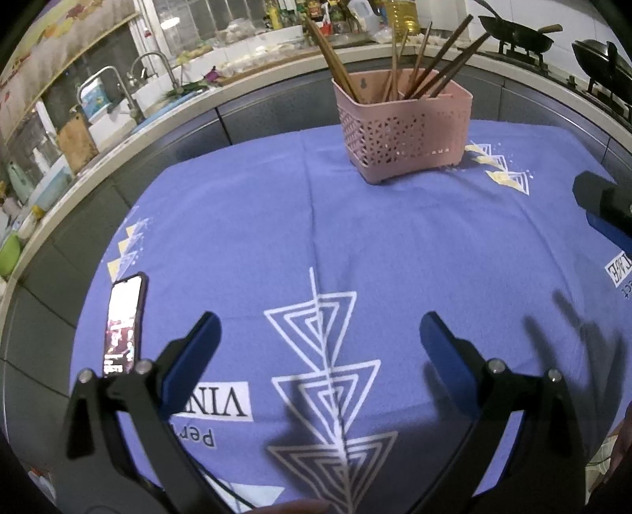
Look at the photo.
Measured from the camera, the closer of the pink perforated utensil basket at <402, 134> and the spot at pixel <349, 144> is the pink perforated utensil basket at <402, 134>.
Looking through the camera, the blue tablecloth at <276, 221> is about 28cm away.
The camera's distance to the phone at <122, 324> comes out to 22cm.
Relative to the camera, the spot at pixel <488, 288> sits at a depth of 18cm.
